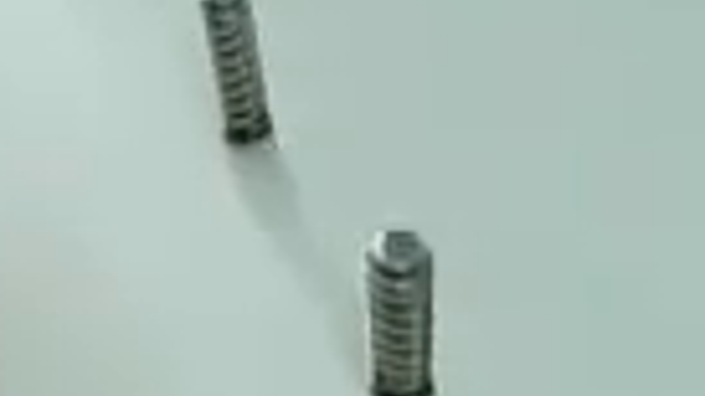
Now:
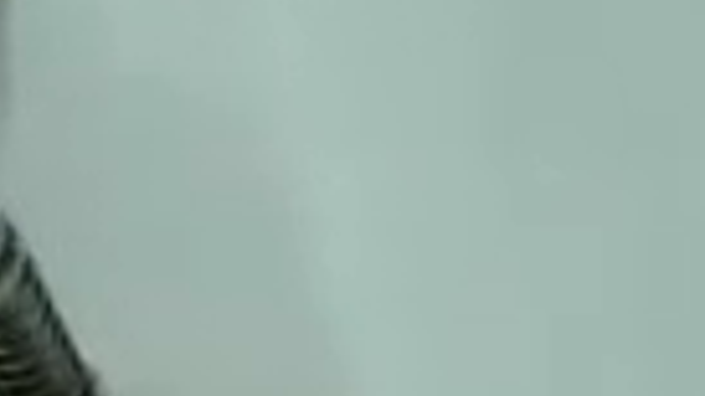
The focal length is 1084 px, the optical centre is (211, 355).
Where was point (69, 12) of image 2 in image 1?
[307, 155]
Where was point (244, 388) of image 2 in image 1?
[501, 367]
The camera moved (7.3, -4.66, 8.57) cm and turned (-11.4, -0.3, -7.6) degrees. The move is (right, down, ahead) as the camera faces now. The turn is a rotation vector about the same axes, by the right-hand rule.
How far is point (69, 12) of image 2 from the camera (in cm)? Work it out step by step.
Same point in image 1: (307, 155)
Lens distortion: too large to triangulate
Estimated depth: about 22.2 cm
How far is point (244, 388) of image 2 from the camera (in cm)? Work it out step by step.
Same point in image 1: (501, 367)
Lens distortion: small
Without the rotation = (501, 367) rotated by (11.4, 0.3, 7.6) degrees = (522, 189)
Parallax in x = 522 - 244 = 278 px
Pixels from centre = 522 - 211 = 311 px
Depth = (focal length * move right - pixels from centre * move ahead) / parallax = (1084 * 7.3 - 311 * 8.57) / 278 = (7913.2 - 2665.27) / 278 = 5247.93 / 278 = 18.9 cm
